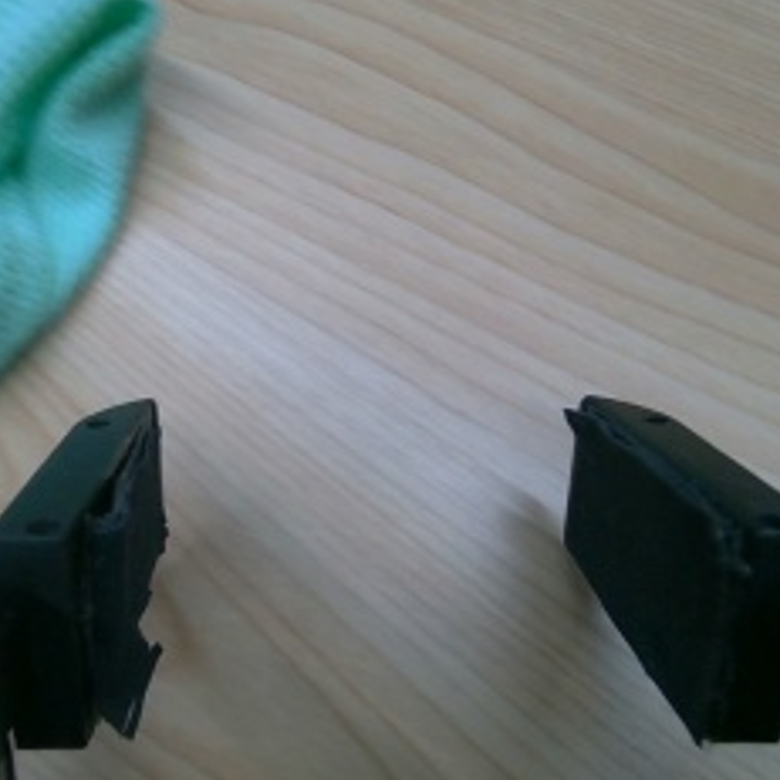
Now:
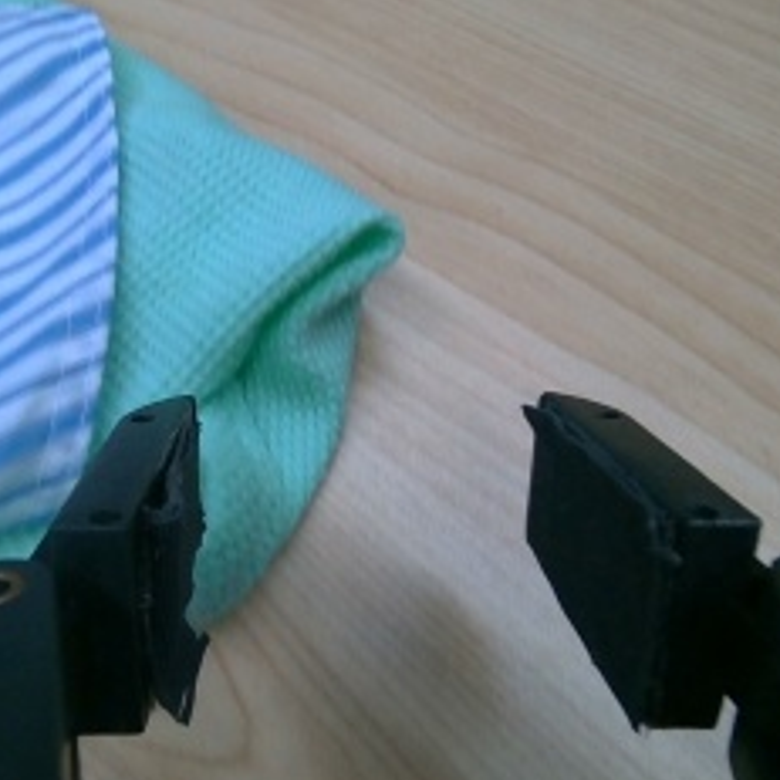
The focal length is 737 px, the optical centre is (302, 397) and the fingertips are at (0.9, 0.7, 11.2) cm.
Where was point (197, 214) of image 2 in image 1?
out of view
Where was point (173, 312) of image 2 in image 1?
out of view
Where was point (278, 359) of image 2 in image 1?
[45, 145]
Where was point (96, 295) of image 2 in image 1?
out of view
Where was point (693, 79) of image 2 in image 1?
out of view
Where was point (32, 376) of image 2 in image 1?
out of view
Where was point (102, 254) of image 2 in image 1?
out of view
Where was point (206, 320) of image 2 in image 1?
out of view
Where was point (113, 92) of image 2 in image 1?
out of view
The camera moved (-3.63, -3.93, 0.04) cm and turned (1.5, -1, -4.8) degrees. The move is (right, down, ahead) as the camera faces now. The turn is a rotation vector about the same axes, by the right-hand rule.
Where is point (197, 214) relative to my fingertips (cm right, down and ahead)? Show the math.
In image 1: out of view, so can't triangulate
Depth ≈ 13.7 cm
Right of the camera = (x − centre x) × depth / focal length = (197 − 302) × 13.7 / 737 = -2.0 cm
Down from the camera = (y − centre y) × depth / focal length = (214 − 397) × 13.7 / 737 = -3.4 cm
From the fingertips = (right, down, depth) − fingertips = (-2.0, -3.4, 13.7) − (0.9, 0.7, 11.2) = (-2.9, -4.1, 2.5) cm
Would the fingertips close on that exact spot? no
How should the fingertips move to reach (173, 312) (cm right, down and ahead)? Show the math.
In image 1: out of view, so can't triangulate
Depth ≈ 13.2 cm
Right of the camera = (x − centre x) × depth / focal length = (173 − 302) × 13.2 / 737 = -2.3 cm
Down from the camera = (y − centre y) × depth / focal length = (312 − 397) × 13.2 / 737 = -1.5 cm
From the fingertips = (right, down, depth) − fingertips = (-2.3, -1.5, 13.2) − (0.9, 0.7, 11.2) = (-3.2, -2.2, 2.0) cm
Would the fingertips close on that exact spot? no
